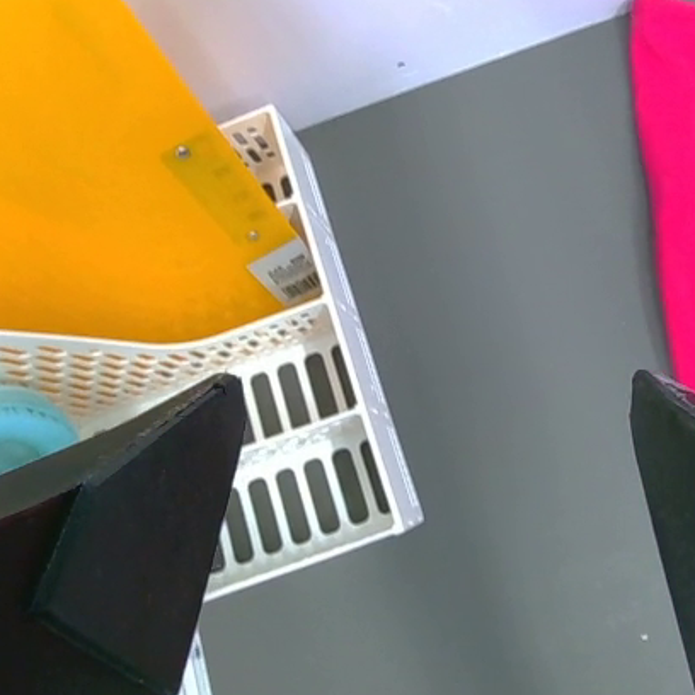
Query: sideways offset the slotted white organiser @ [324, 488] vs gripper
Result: 83 millimeters to the left
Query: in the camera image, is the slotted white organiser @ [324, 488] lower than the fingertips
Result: yes
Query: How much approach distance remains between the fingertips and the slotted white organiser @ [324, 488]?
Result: around 139 millimeters
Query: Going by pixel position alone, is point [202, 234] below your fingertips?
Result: no
